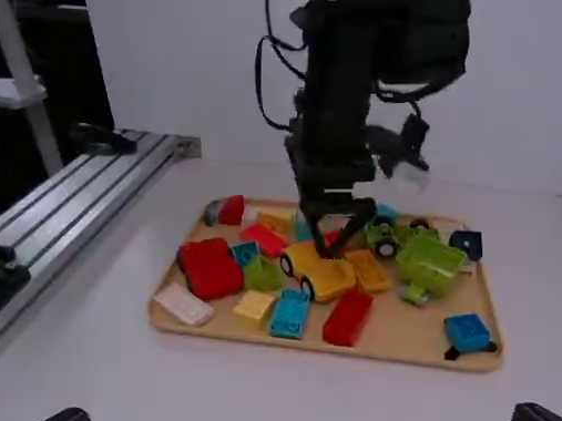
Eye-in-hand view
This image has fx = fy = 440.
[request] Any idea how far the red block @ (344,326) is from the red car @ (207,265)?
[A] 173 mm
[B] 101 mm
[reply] A
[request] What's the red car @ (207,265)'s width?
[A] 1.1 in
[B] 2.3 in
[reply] B
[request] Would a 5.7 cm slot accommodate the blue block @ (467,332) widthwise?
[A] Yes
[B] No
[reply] A
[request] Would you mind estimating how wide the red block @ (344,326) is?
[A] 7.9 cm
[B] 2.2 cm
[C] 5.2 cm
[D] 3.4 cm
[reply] D
